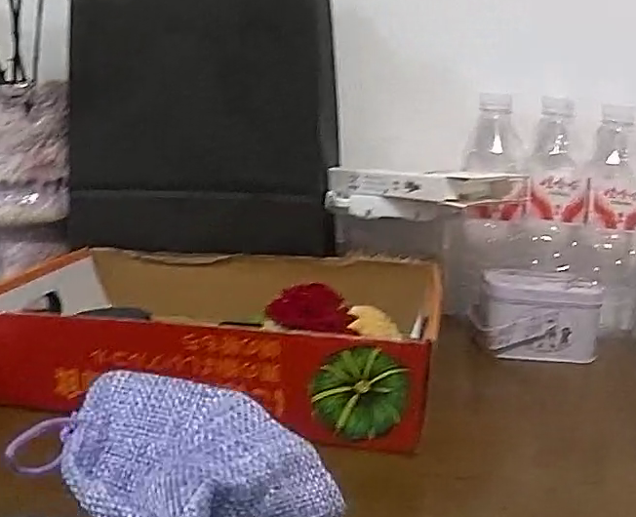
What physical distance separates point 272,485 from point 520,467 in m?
0.30

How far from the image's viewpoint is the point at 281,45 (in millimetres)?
612

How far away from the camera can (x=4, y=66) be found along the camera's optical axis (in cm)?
70.8

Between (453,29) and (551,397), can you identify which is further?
(453,29)

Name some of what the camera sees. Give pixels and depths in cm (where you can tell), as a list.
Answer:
- woven lilac drawstring pouch (201, 464): 14.6 cm
- shallow red cardboard box (191, 371)

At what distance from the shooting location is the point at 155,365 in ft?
1.42

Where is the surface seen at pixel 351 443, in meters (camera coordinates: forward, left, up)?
(0.421, -0.021, -0.108)

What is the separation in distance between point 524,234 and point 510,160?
7.5 centimetres

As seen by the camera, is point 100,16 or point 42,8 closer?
point 100,16

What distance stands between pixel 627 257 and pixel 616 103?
15.2 cm

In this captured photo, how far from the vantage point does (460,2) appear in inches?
27.16

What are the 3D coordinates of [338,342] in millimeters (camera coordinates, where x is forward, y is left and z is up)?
(409, -12, -47)

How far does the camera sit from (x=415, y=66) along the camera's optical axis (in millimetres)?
710

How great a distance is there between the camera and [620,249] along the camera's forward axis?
0.66 metres

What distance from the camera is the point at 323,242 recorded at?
63.9cm

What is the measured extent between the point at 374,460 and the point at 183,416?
0.869ft

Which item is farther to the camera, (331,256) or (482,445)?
(331,256)

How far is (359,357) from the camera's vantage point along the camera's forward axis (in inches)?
16.10
